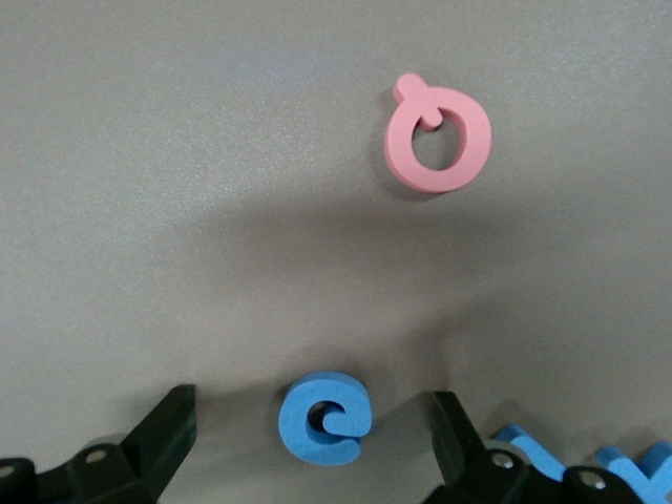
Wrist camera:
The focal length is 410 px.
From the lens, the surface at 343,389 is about 5 inches away.
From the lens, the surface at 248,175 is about 5 inches away.
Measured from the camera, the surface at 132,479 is 4 inches away.
